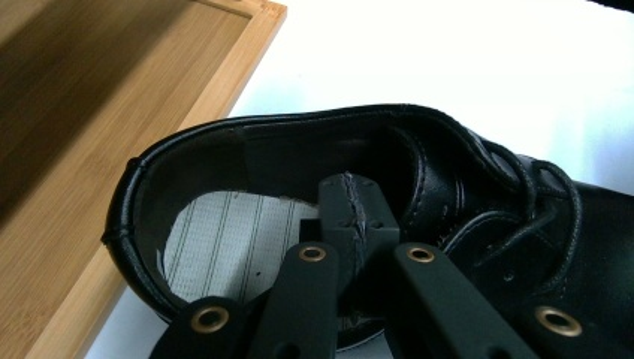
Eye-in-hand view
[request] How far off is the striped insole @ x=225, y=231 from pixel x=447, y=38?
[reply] 23 centimeters
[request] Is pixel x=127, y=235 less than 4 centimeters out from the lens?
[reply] nope
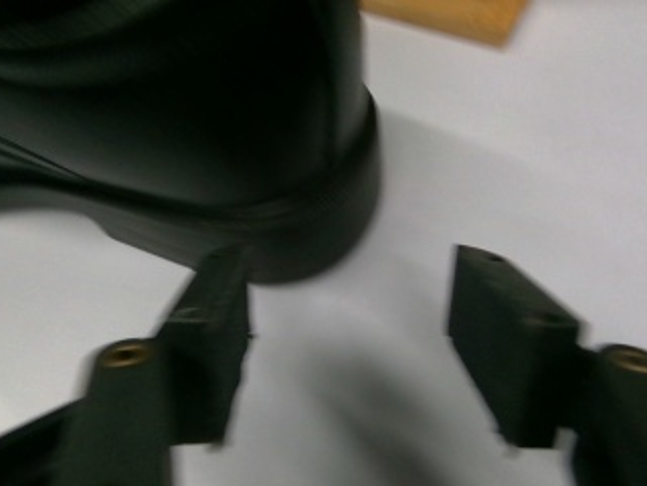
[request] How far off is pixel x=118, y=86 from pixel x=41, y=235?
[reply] 11 centimeters
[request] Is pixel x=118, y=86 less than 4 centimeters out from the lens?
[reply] nope
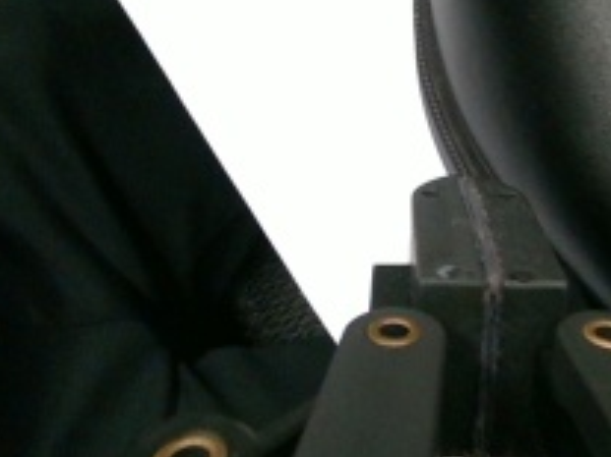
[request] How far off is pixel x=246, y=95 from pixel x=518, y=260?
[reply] 12 centimeters
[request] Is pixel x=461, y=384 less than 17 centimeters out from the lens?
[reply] yep
